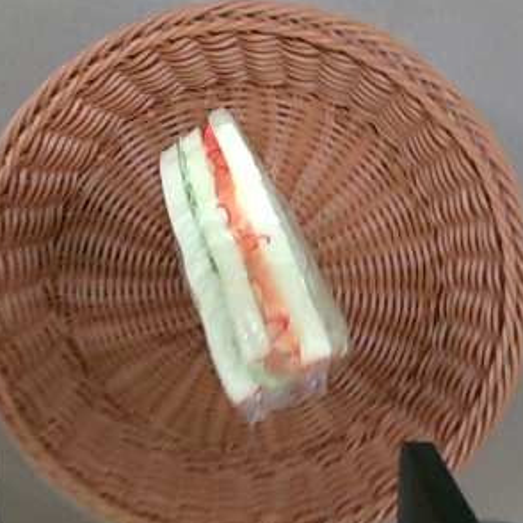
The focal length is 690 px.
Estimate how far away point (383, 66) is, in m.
0.328
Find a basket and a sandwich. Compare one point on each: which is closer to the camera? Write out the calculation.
Basket: at (52, 328), depth: about 39.4 cm
Sandwich: at (248, 265), depth: about 30.0 cm
Comparison: 30.0 < 39.4
Closer to the camera: sandwich
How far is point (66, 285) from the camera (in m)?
0.397
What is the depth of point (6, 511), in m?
0.431
